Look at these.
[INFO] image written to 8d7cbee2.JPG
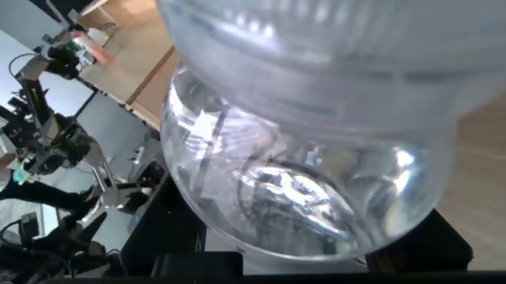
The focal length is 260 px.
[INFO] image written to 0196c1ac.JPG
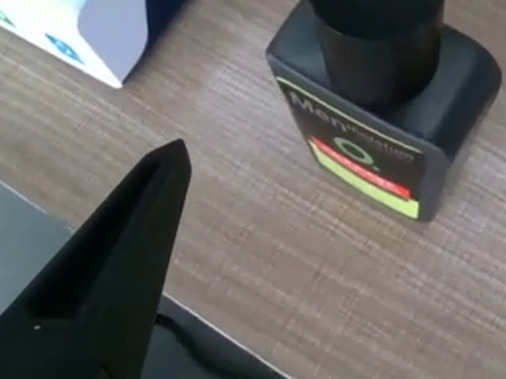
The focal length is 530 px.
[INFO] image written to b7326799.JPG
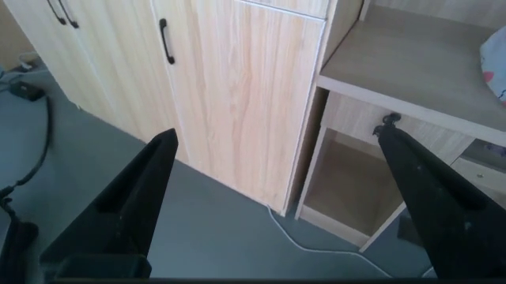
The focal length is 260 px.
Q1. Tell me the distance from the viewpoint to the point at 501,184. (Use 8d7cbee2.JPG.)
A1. The camera is 39.9 centimetres from the point at 501,184.

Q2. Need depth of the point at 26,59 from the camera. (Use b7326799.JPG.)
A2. 159.8 centimetres or so.

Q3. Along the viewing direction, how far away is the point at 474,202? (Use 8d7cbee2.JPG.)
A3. Approximately 40.5 centimetres.

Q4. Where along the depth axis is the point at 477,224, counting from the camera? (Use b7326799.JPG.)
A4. Somewhere near 7.5 centimetres.

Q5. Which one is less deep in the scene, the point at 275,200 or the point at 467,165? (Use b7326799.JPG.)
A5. The point at 467,165, it seems.

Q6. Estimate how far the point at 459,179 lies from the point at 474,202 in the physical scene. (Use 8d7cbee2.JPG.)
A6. Close to 4.4 centimetres.

